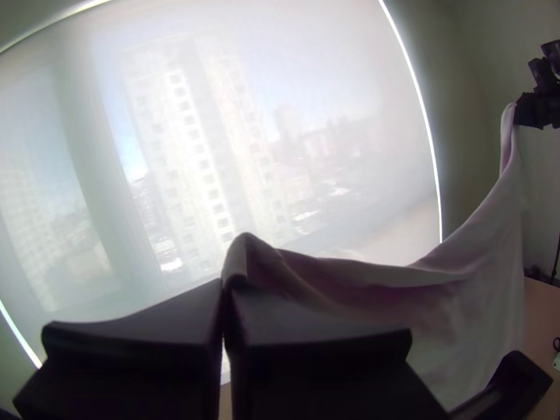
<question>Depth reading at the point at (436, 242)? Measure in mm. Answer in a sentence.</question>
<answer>The depth is 1250 mm.</answer>
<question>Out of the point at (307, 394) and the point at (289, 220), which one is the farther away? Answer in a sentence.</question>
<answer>I think the point at (289, 220).</answer>
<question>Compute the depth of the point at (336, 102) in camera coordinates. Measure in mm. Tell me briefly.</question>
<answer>Somewhere near 908 mm.</answer>
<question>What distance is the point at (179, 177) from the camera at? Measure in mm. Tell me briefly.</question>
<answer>Depth: 729 mm.</answer>
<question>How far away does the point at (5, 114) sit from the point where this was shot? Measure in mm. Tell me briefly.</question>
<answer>About 460 mm from the camera.</answer>
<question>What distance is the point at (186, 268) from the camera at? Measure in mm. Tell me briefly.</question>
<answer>About 768 mm.</answer>
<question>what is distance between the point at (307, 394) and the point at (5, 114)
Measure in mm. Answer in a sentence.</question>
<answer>I get 1002 mm.</answer>
